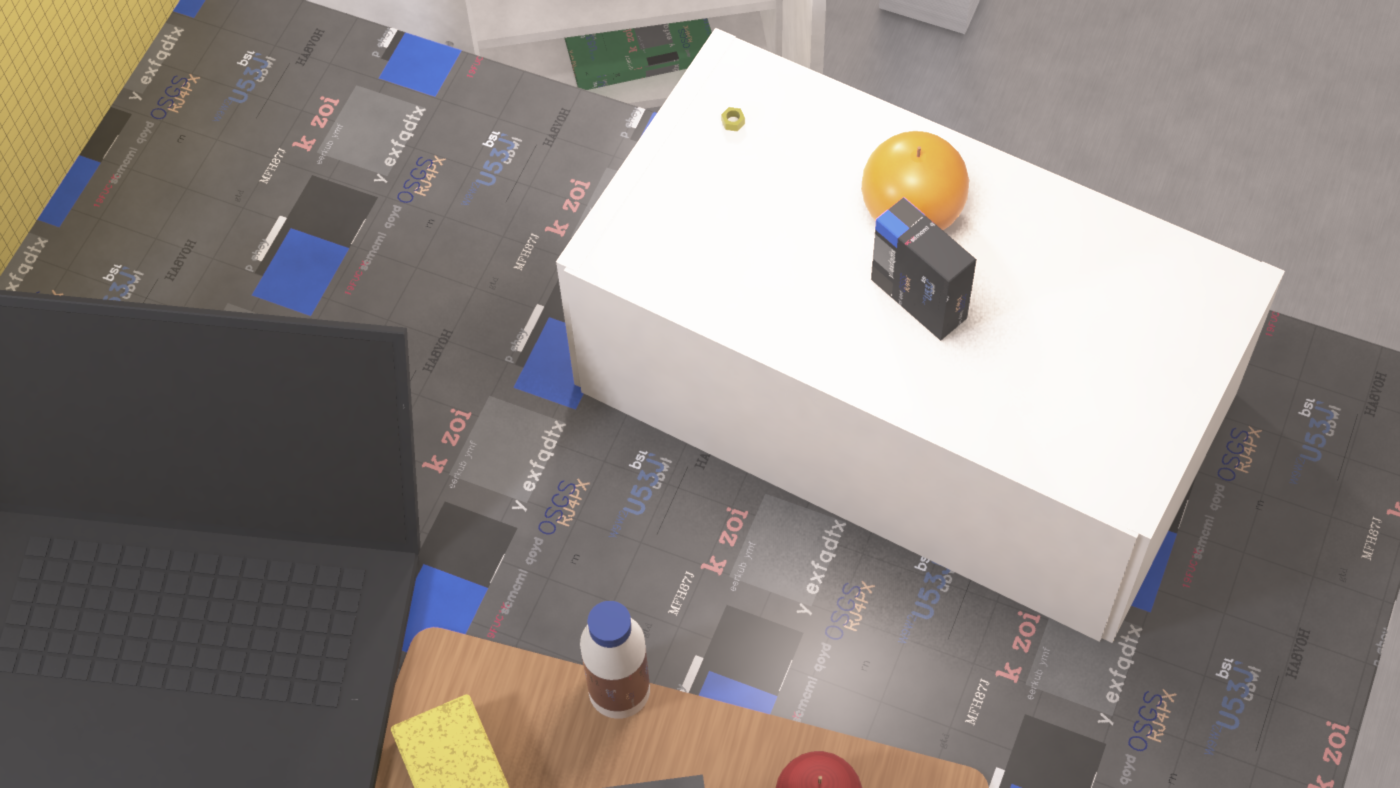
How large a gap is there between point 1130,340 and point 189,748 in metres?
0.744

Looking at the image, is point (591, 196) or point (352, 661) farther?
point (591, 196)

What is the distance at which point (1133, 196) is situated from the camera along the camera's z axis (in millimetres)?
2886

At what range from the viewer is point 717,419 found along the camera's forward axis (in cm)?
169.0

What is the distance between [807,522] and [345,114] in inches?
21.79

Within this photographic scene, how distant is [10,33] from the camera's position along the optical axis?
1738 millimetres

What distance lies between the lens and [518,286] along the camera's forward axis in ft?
5.995

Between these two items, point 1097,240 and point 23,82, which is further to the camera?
point 23,82

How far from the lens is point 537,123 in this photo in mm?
1906

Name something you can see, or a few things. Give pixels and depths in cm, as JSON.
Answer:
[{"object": "nut", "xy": [734, 124], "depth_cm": 166.5}, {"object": "box", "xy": [922, 268], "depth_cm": 152.9}]

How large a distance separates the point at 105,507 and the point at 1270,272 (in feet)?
2.928

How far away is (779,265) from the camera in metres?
1.615

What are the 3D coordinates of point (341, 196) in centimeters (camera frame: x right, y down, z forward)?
(-30.3, -16.7, 187.4)

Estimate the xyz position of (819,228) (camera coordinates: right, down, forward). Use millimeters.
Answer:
(88, -122, 1629)

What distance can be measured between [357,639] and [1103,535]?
0.559 m

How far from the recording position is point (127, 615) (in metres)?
1.677

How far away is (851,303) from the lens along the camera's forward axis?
159.8 cm

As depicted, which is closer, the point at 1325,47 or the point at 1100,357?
the point at 1100,357
